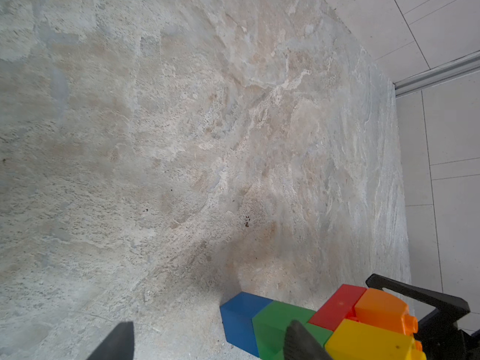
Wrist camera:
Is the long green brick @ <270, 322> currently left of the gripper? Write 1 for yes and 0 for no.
0
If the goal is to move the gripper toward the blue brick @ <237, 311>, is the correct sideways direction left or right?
right
